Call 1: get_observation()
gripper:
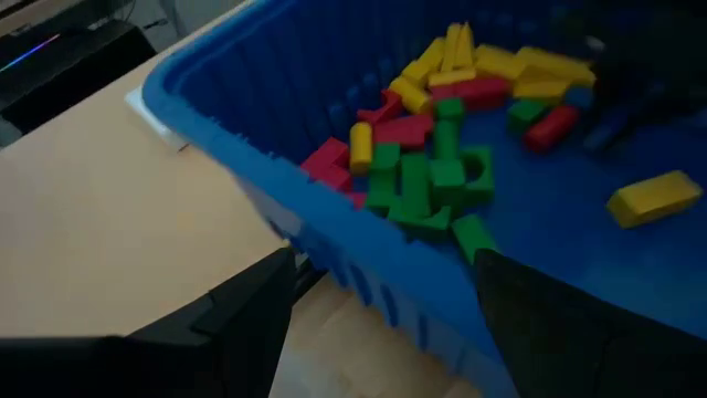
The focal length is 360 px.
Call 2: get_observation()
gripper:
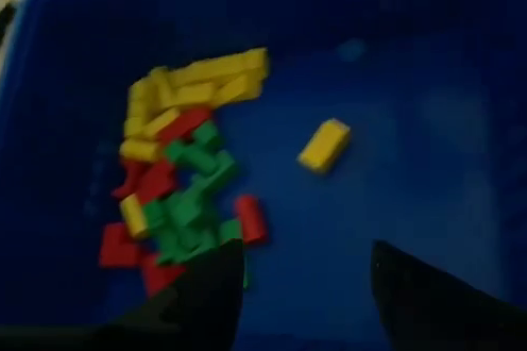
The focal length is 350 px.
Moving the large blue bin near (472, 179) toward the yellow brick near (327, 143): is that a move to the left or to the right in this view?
left

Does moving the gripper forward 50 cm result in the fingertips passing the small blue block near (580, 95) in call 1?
yes

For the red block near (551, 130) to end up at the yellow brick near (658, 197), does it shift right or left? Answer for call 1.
right

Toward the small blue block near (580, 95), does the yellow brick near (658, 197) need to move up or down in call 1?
up

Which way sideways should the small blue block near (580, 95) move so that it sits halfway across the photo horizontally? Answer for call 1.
left

